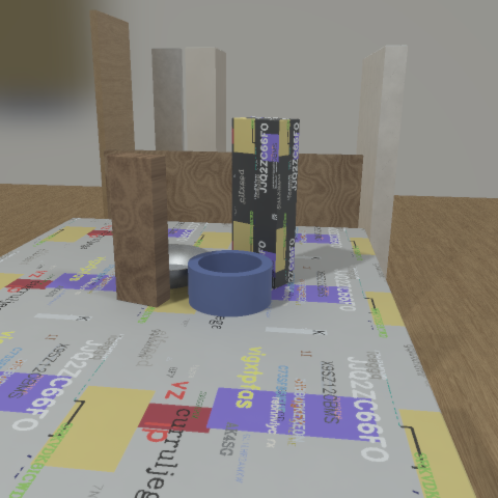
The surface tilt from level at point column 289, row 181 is 90°.
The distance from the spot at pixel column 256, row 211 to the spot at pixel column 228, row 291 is 5.1 inches.
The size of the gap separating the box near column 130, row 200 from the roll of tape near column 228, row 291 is 0.9 inches.
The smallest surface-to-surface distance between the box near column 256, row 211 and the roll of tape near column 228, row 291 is 0.5 inches.
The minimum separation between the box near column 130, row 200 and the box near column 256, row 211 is 4.3 inches.
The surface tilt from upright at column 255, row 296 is 0°.
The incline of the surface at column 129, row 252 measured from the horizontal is 90°.
